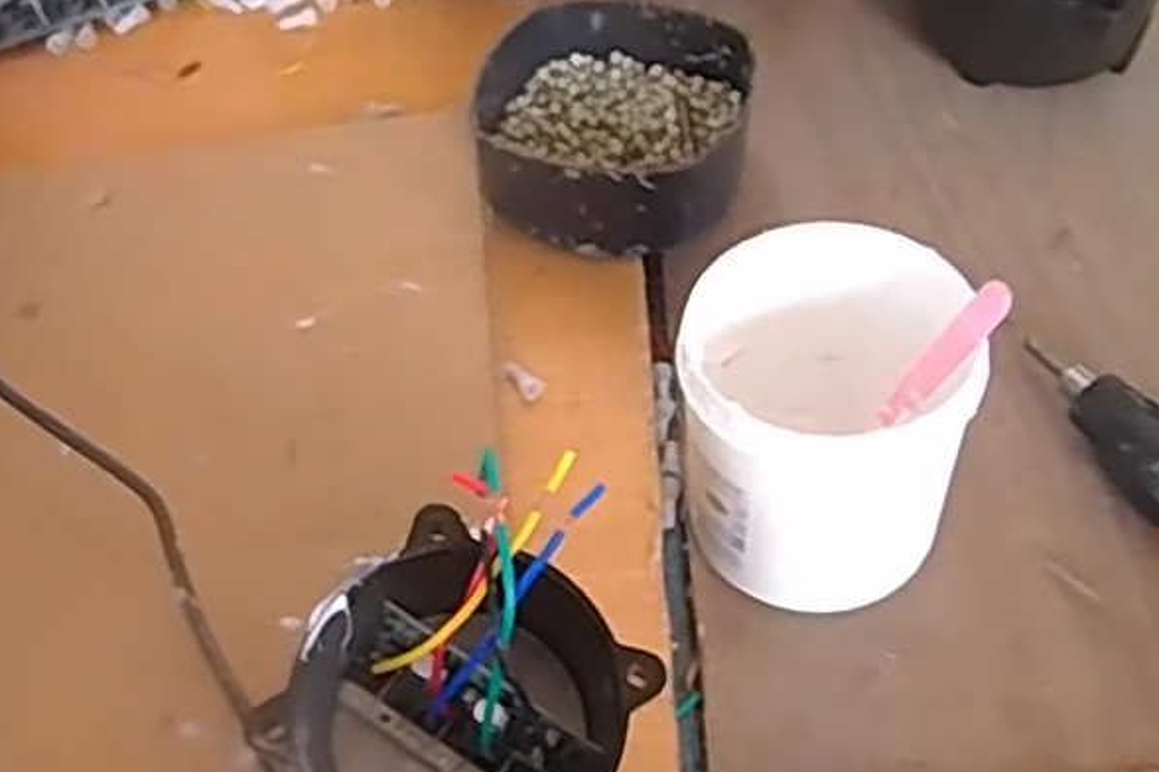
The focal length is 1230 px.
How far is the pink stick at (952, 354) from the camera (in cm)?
39.5
